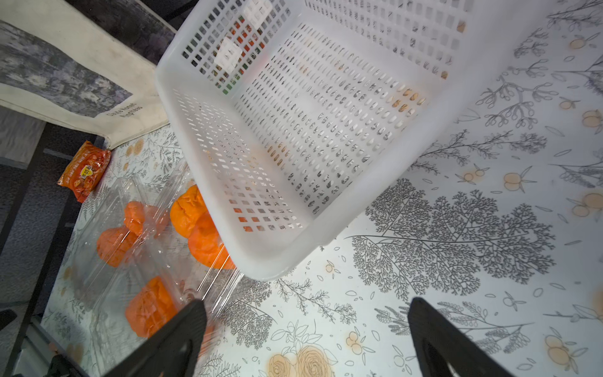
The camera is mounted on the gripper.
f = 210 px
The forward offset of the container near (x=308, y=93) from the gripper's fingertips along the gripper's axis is 27 centimetres.
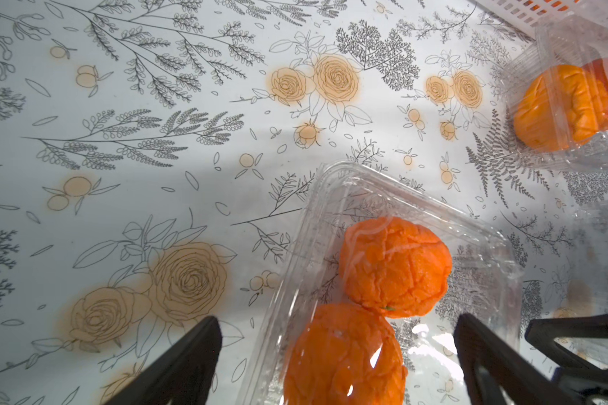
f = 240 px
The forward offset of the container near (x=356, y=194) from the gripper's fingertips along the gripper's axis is 10 centimetres.
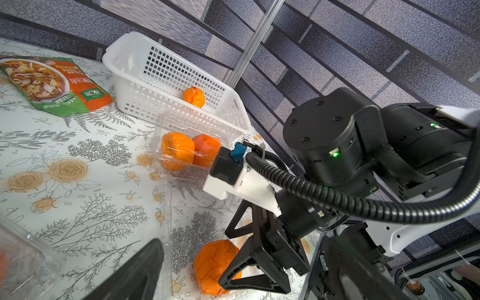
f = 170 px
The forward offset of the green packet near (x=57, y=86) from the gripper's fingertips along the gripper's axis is 26 centimetres.
